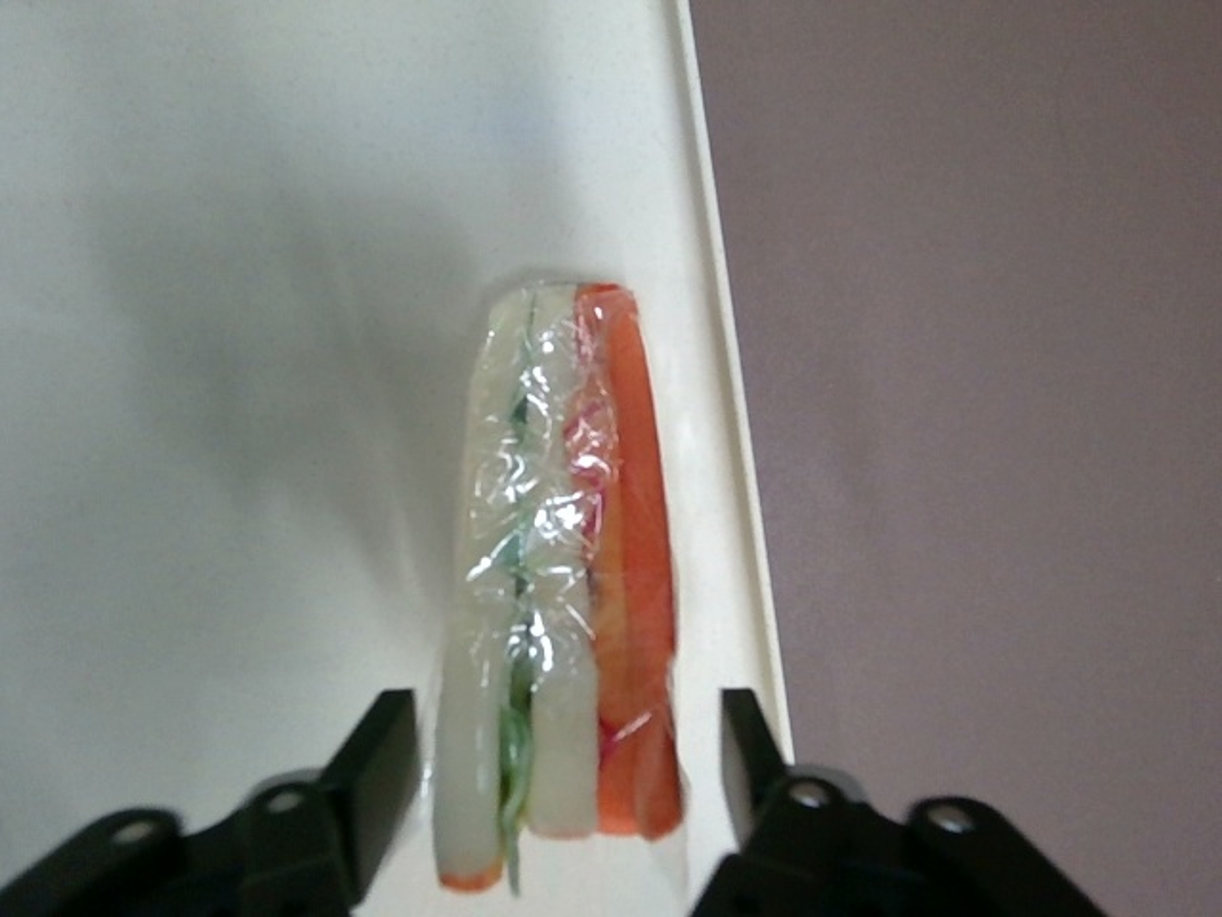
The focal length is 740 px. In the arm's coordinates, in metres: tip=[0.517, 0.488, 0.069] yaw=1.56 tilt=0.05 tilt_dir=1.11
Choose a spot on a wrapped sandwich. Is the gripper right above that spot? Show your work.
Wrapped sandwich: pixel (564, 591)
Going straight down, the gripper lands at: (573, 712)
Error right in the image ≈ -0.001 m
Error up in the image ≈ 0.026 m
Image right, in the arm's axes = (cos(yaw), sin(yaw)) = (cos(1.56), sin(1.56)) = (0.011, 1.000)
Image up, in the arm's axes = (-sin(yaw), cos(yaw)) = (-1.000, 0.011)
Move = error right · image right + error up · image up = -0.001 · (0.011, 1.000) + 0.026 · (-1.000, 0.011) = (-0.026, -0.001) m
Target = tip + move = (0.517, 0.488) + (-0.026, -0.001) = (0.491, 0.487) m
Length of the move = √((-0.026)² + (-0.001)²) = 0.026 m
Lined up (within 0.02 m)? 0.026 ≥ 0.02, so no
